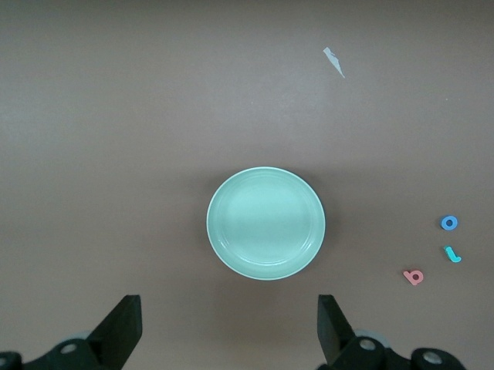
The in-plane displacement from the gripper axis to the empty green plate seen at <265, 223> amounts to 3.8 cm right and 3.1 cm down.
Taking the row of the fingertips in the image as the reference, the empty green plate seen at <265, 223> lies above it.
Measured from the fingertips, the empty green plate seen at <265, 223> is 36.1 cm away.
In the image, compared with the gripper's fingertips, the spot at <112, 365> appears lower.
